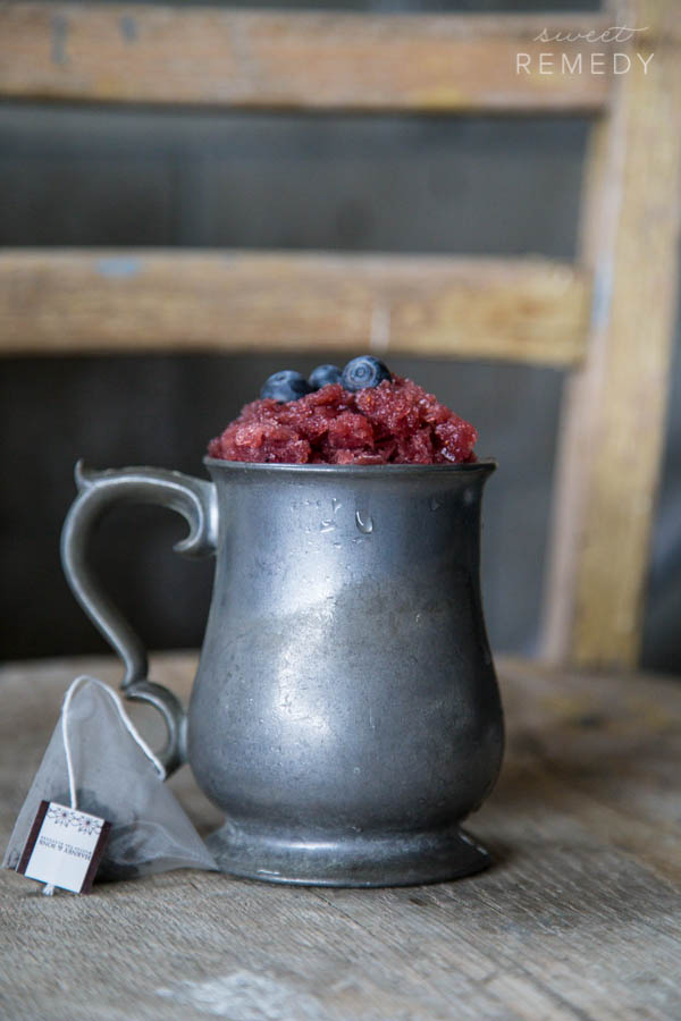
At what distance from the camera does the pewter mug located at x=324, y=663 appear?
(A) 264 mm
(B) 532 mm
Answer:
B
The mug rim located at x=358, y=469 — depth?
(A) 4848 mm
(B) 525 mm
(C) 1102 mm
(D) 2311 mm
Answer:
B
does the camera sit more than 200 mm from the tea bag tag located at x=64, y=847
(A) Yes
(B) No
Answer:
A
Range to pixel x=53, y=785?
(A) 540 mm
(B) 255 mm
Answer:
A
Report the depth value at pixel x=401, y=748.
(A) 2419 mm
(B) 1133 mm
(C) 531 mm
(D) 5164 mm
Answer:
C
